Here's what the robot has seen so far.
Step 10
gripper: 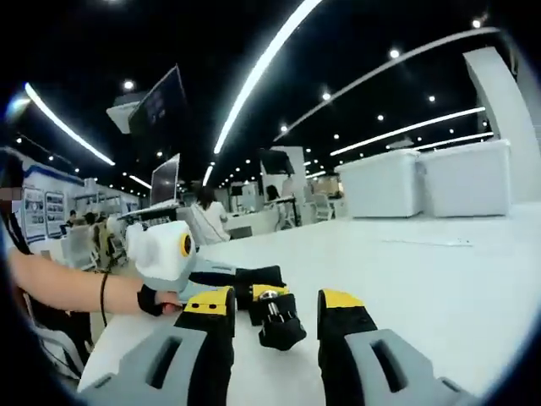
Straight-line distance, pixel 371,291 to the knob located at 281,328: 0.5 ft.
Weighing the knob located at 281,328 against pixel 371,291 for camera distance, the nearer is the knob located at 281,328.
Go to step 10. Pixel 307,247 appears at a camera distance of 1.6 ft.
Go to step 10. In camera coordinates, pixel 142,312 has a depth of 0.5 ft.
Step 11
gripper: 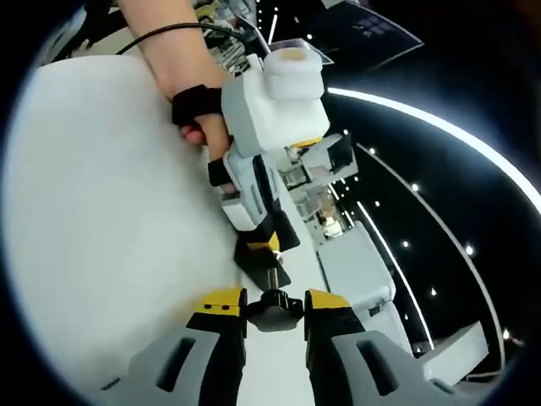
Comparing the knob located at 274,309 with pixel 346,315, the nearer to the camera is pixel 346,315.
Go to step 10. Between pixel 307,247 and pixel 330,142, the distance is 16.0 ft.
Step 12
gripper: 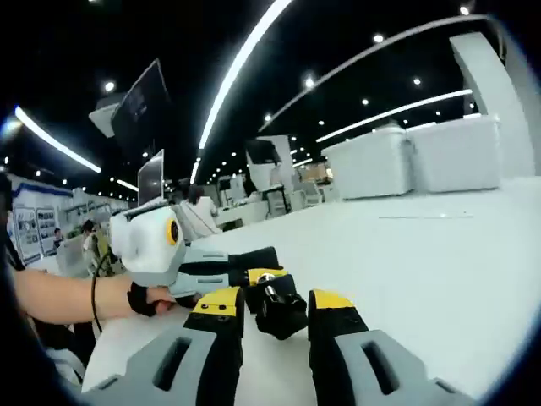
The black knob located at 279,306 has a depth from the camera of 0.3 ft.
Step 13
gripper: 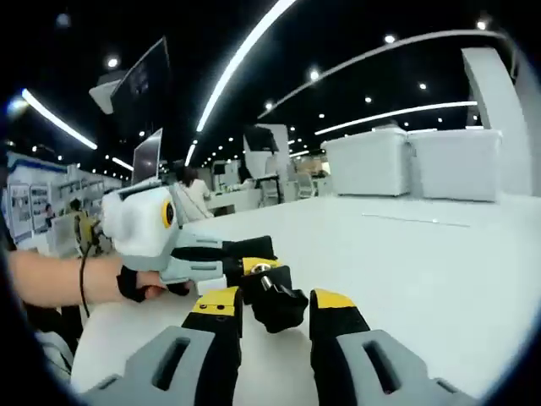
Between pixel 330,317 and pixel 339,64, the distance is 10.9 ft.
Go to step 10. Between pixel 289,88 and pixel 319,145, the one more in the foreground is pixel 289,88.
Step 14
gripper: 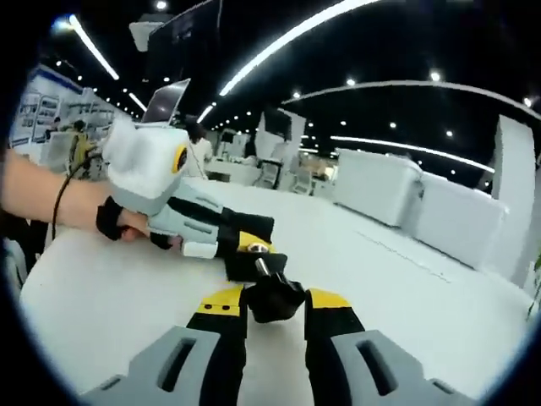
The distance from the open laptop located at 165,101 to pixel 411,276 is 3.5 ft.
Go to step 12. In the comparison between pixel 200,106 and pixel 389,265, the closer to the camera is pixel 389,265.
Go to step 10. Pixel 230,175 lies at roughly 16.6 ft from the camera.
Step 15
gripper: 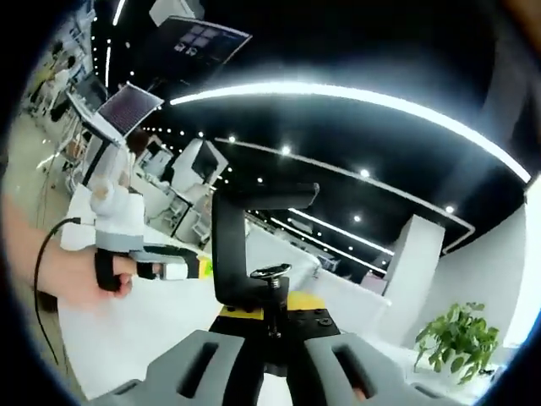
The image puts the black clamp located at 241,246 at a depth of 0.3 ft.
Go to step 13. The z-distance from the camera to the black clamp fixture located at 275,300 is 0.3 ft.
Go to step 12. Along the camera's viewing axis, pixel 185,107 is 8.7 ft out.
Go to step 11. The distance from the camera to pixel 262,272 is 0.5 ft.
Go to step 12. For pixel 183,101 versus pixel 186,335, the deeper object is pixel 183,101.
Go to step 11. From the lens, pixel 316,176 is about 7.2 ft away.
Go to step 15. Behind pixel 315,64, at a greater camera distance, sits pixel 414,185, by 1.8 ft.
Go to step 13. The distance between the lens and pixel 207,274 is 0.5 ft.
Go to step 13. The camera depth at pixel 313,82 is 9.2 ft.
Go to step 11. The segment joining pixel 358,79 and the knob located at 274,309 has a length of 12.7 ft.
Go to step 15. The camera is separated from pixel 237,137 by 13.2 ft.
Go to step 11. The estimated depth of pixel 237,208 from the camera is 0.5 ft.
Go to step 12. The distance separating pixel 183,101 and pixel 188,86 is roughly 1.3 ft.
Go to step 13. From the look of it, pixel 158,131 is 2.2 ft from the camera.
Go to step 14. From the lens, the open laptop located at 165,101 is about 2.0 ft away.
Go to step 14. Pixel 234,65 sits 8.7 ft from the camera.
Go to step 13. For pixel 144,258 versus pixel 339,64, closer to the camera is pixel 144,258.
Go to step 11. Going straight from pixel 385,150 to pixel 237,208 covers 13.3 ft.
